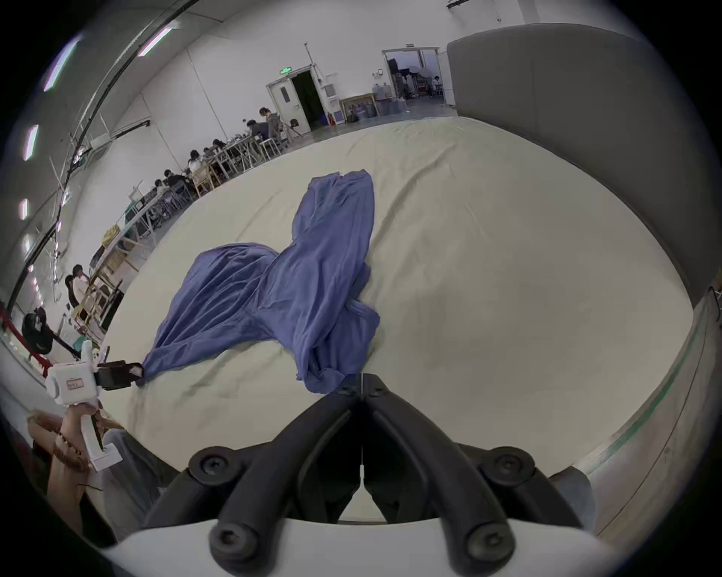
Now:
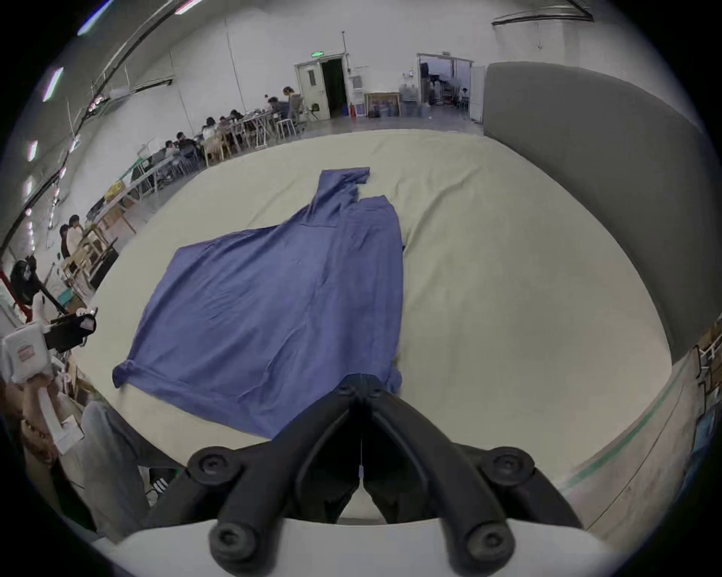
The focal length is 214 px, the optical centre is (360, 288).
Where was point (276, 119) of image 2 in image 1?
[258, 141]
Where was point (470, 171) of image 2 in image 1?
[444, 150]
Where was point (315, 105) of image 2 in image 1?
[293, 120]
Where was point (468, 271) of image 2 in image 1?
[447, 242]
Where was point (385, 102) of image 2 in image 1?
[361, 105]
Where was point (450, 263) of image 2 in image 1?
[428, 238]
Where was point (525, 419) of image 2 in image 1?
[530, 381]
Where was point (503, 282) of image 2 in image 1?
[485, 246]
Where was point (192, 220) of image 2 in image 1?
[190, 249]
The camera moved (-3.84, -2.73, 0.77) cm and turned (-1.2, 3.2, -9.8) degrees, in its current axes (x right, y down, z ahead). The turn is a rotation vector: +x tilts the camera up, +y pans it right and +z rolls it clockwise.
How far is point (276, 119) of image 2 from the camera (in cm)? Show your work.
Same point in image 1: (258, 141)
Lens distortion: too large to triangulate
Depth by eye: about 375.2 cm
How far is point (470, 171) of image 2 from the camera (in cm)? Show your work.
Same point in image 1: (444, 150)
Lens distortion: too large to triangulate
Depth by eye: about 52.8 cm
